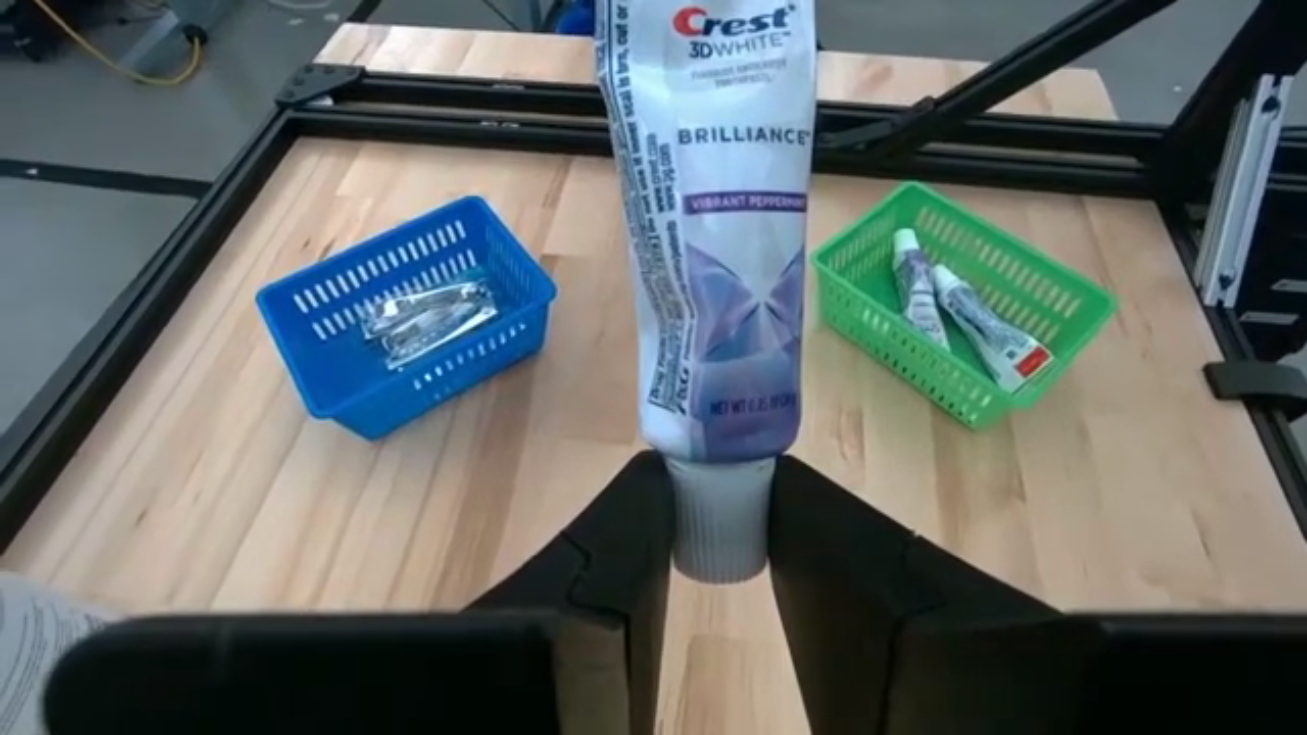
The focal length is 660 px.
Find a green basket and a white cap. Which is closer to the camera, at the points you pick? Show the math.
Green basket: pixel (1036, 292), depth ≈ 42.2 cm
White cap: pixel (723, 491), depth ≈ 9.4 cm
Comparison: 9.4 < 42.2
Closer: white cap
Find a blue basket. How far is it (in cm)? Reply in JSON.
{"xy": [456, 241], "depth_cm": 45.8}
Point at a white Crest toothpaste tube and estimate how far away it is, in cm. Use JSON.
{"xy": [909, 256], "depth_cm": 45.2}
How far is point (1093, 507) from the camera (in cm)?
37.7
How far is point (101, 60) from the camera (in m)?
2.19
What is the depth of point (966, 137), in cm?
54.7
